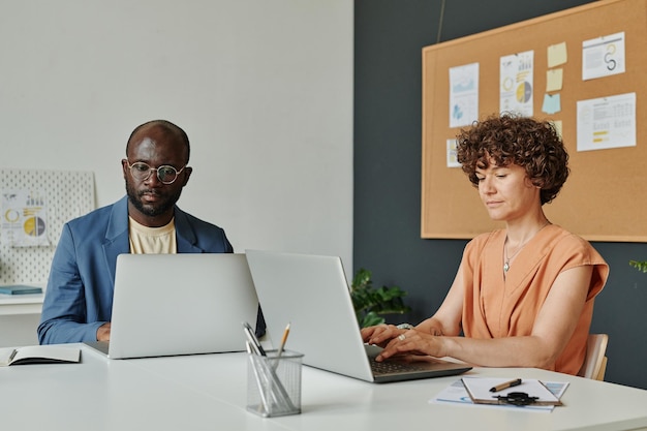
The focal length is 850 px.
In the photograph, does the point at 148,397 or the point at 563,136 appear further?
the point at 563,136

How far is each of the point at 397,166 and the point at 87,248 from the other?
8.60 feet

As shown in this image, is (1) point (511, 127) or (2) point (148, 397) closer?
(2) point (148, 397)

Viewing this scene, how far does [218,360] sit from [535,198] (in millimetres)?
1010

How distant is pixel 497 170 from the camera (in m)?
2.40

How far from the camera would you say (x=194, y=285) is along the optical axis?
82.4 inches

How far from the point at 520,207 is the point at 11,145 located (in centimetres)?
273

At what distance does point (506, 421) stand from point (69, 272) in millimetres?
1561

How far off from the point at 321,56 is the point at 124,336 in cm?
337

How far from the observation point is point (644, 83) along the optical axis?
351 centimetres

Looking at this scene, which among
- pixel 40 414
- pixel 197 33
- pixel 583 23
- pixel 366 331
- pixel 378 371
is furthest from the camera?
pixel 197 33

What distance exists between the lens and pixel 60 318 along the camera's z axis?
2.50 metres

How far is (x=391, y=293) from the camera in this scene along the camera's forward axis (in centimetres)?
466

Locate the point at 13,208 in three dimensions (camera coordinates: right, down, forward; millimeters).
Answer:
(-1488, -35, 4086)

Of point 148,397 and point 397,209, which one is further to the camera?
point 397,209

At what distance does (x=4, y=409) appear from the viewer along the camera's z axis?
4.91 ft

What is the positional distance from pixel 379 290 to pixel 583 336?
2.58 meters

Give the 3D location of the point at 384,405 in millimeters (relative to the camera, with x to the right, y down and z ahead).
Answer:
(108, 335, 1497)

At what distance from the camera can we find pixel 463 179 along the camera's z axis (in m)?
4.35

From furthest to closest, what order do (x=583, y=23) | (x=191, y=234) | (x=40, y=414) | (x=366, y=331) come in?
(x=583, y=23) → (x=191, y=234) → (x=366, y=331) → (x=40, y=414)

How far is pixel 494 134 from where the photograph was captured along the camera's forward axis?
95.3 inches

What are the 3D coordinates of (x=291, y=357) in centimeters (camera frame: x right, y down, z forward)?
(-5, 24, 144)

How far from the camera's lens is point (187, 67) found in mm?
4672
